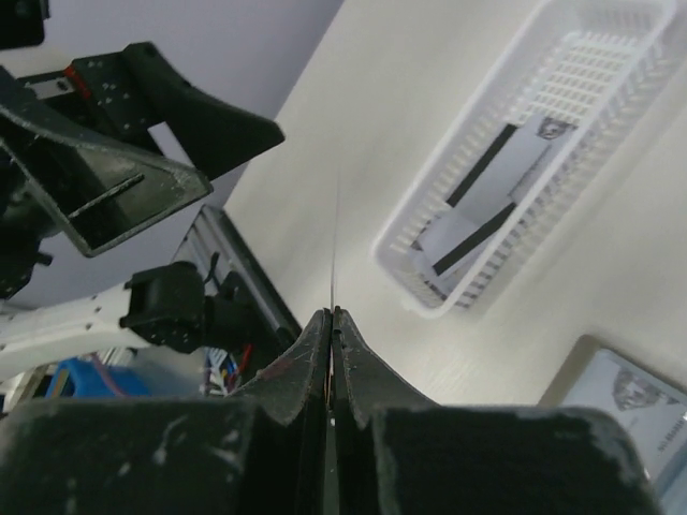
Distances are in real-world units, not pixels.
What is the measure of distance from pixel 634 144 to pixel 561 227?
74 millimetres

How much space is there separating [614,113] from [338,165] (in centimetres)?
30.2

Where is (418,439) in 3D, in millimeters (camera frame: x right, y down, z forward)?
(6, 14, 32)

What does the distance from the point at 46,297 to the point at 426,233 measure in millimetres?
684

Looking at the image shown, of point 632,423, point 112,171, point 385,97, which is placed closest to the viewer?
point 112,171

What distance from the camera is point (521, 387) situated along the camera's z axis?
298 mm

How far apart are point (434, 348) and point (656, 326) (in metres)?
0.157

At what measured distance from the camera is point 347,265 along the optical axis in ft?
1.512

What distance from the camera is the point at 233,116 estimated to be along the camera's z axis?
26.5 cm

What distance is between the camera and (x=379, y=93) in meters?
0.509

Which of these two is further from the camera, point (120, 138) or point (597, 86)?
point (597, 86)

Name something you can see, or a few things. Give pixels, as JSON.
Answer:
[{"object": "long white mesh tray", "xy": [601, 43]}]

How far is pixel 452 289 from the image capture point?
1.165 ft

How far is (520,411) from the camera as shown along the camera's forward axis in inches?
1.32

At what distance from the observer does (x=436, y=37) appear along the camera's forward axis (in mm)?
468

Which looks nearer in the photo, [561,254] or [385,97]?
[561,254]

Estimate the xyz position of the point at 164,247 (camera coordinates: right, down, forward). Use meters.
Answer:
(-0.332, -0.026, 0.780)

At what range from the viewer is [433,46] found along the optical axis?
46.7cm
